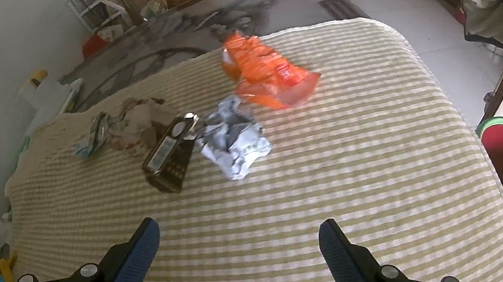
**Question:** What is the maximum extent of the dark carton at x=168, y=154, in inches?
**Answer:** It's about 3.0 inches long.

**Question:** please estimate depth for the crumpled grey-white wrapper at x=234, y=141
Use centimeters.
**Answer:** Close to 17.8 centimeters.

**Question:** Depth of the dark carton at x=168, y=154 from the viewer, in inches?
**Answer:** Approximately 8.3 inches.

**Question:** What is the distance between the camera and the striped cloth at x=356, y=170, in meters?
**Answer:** It's about 0.190 meters away.

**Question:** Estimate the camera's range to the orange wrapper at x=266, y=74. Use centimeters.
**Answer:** Around 20.5 centimeters.

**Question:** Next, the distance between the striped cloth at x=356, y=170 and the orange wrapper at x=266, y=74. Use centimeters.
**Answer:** Looks like 11.5 centimeters.

